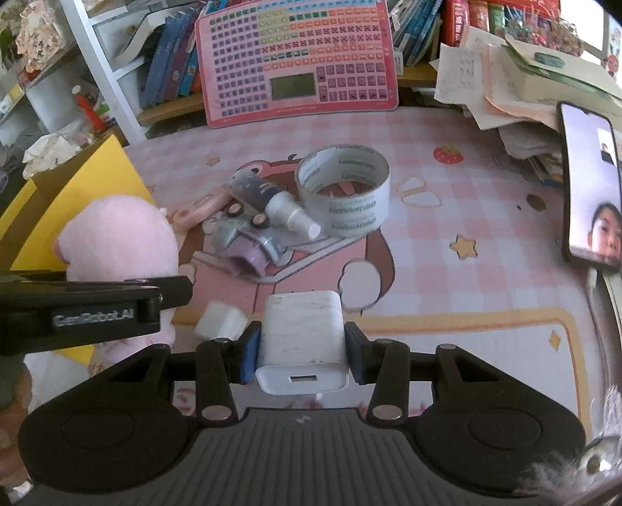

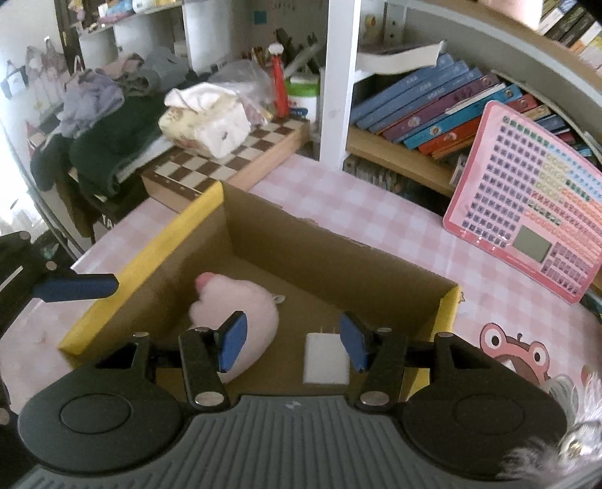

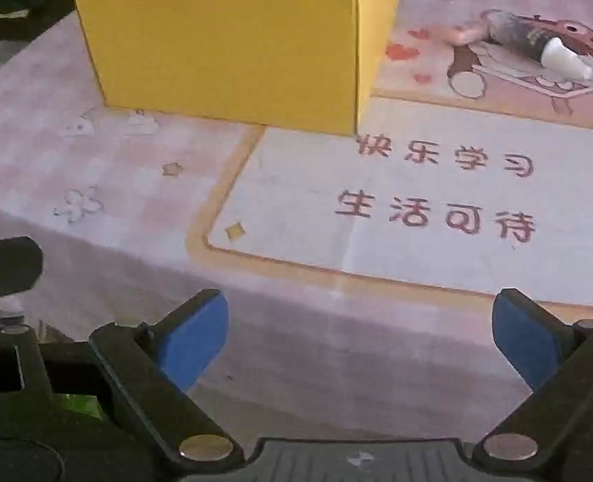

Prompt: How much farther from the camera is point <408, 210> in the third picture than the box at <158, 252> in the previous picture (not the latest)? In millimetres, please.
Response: 122 mm.

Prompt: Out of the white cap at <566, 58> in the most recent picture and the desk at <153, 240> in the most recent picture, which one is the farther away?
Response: The white cap.

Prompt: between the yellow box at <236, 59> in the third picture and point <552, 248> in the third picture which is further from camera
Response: The yellow box at <236, 59> in the third picture.

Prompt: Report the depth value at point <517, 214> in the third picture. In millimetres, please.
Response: 332 mm.

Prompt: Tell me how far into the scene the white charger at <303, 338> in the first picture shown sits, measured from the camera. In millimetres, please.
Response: 124 mm.

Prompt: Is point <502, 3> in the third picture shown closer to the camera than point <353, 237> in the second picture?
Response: No.

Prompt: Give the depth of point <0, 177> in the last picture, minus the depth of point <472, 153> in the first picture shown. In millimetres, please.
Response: 109 mm.

